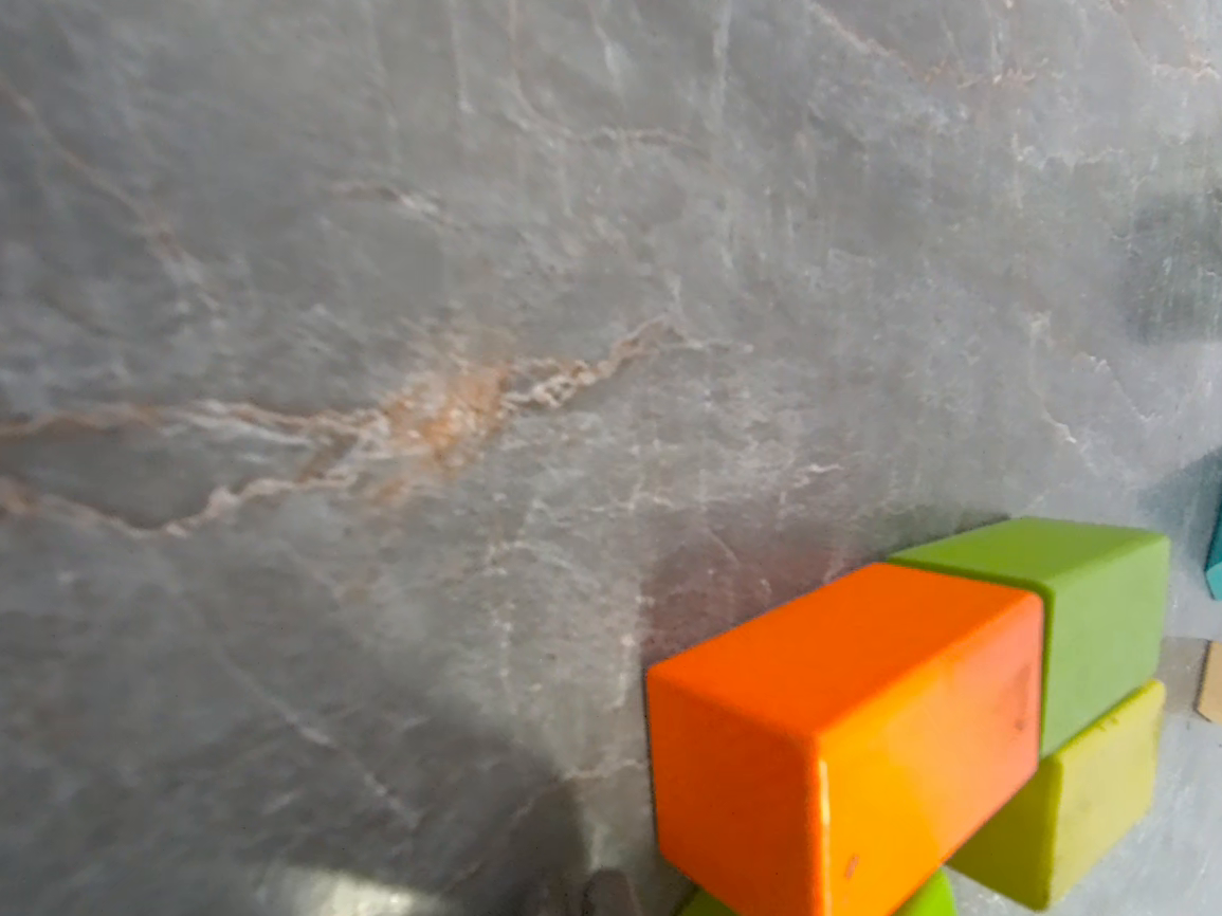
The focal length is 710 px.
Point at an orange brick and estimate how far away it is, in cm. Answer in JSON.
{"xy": [842, 729], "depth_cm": 8.3}
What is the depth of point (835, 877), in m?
0.083
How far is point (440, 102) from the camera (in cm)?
7.7
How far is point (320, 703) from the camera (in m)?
0.076
